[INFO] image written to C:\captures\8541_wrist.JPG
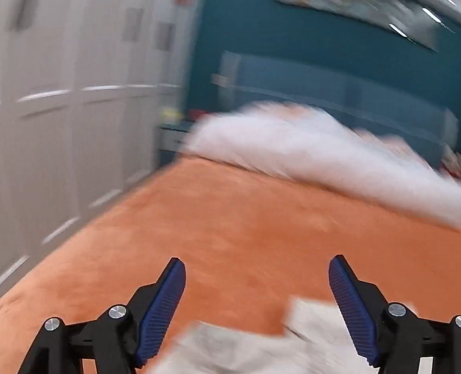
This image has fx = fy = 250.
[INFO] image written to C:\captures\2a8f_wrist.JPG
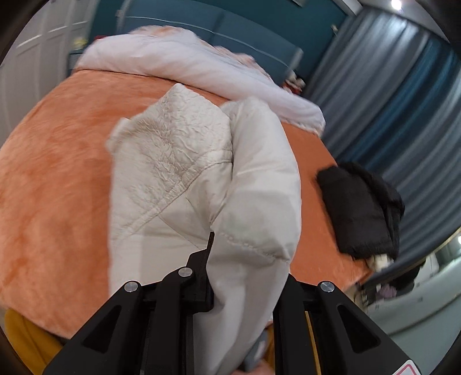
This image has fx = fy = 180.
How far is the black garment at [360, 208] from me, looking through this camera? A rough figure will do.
21 inches
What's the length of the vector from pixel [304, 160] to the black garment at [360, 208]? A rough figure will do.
15 inches
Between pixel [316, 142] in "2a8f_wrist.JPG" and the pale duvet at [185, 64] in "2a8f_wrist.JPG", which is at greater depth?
Pixel [316, 142] in "2a8f_wrist.JPG"
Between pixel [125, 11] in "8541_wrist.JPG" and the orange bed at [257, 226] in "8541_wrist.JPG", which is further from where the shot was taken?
Pixel [125, 11] in "8541_wrist.JPG"
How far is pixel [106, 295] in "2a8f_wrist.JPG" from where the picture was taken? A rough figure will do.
8 inches
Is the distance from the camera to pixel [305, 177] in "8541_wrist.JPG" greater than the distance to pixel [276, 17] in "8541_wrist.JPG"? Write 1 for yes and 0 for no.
0
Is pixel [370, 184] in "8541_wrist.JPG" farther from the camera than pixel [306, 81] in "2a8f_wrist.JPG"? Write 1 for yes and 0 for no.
0
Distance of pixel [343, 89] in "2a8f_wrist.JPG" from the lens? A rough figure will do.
54 inches
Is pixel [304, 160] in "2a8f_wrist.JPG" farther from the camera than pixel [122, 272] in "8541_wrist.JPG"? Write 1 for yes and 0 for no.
1
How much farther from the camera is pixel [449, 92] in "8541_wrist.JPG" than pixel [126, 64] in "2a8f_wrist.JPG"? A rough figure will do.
30 inches
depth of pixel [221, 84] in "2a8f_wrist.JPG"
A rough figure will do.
32 inches
